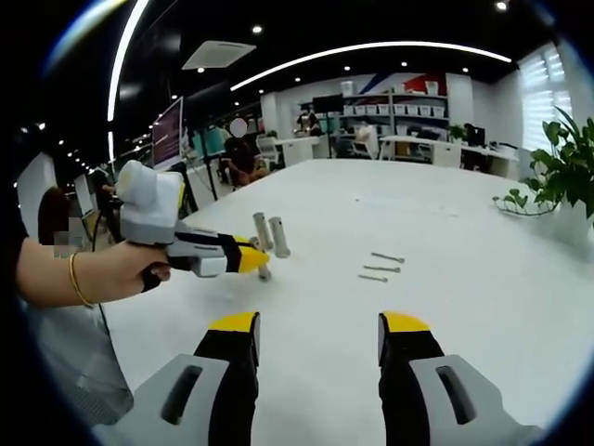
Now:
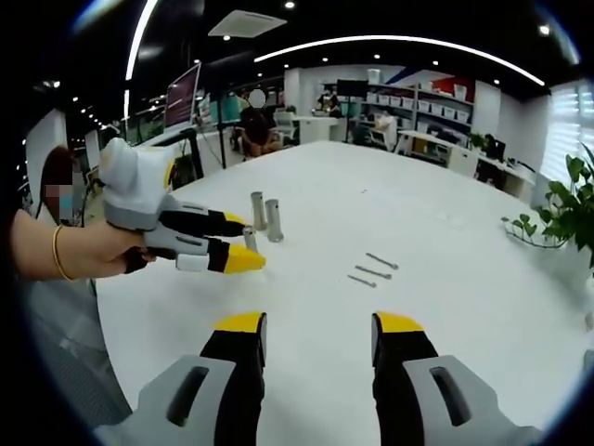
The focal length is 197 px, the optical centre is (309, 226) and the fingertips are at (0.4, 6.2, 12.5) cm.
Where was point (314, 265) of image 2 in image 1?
[323, 271]
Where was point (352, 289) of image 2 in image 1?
[361, 287]
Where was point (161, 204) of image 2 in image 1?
[177, 221]
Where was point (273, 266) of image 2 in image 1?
[284, 278]
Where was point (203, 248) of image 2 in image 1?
[220, 252]
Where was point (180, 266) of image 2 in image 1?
[202, 271]
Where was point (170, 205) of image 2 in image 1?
[181, 229]
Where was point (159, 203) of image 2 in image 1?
[176, 219]
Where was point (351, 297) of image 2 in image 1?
[360, 296]
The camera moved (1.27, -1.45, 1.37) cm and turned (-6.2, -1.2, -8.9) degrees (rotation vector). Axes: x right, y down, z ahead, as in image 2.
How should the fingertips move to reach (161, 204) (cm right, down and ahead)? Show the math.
Same point in image 1: (177, 221)
Lens distortion: too large to triangulate
Depth by eye ≈ 14.3 cm
Right of the camera ≈ -13.7 cm
Down from the camera ≈ -2.0 cm
Offset = (right, down, depth) - fingertips = (-13.7, -2.0, 14.3) - (0.4, 6.2, 12.5) = (-14.1, -8.2, 1.8) cm
Would the fingertips close on that exact spot? no
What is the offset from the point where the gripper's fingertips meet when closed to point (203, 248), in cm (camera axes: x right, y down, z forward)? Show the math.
Same point in image 1: (220, 252)
Lens distortion: too large to triangulate
Depth by eye ≈ 16.4 cm
Right of the camera ≈ -9.8 cm
Down from the camera ≈ 2.0 cm
Offset = (right, down, depth) - fingertips = (-9.8, 2.0, 16.4) - (0.4, 6.2, 12.5) = (-10.2, -4.2, 3.9) cm
Would the fingertips close on that exact spot? no
